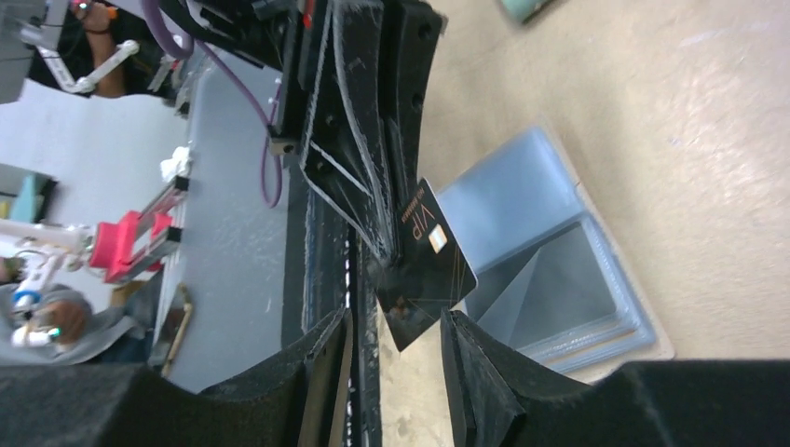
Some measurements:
<question>If this photo were printed mirror-reversed across a two-page spread, which page would the card holder at (x=558, y=280) be on, right or left?</question>
<answer>left</answer>
<question>To spot the card holder at (x=558, y=280) near the end of an edge-to-edge sweep of the photo, should the sweep begin at the left or right edge?</question>
<answer>left</answer>
